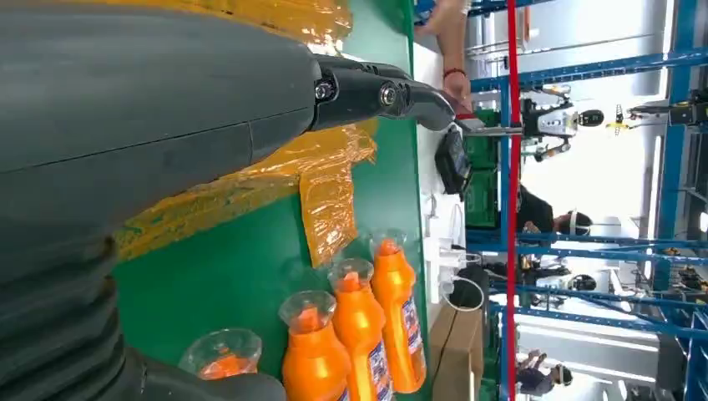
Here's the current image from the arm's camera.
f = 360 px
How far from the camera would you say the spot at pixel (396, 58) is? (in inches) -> approx. 28.0 in
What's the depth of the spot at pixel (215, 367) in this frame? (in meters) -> approx. 0.300 m
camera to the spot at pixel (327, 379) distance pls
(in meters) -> approx. 0.398 m
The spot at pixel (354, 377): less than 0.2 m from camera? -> no
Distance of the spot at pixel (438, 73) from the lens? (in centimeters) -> approx. 102.1 cm
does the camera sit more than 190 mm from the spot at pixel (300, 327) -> yes
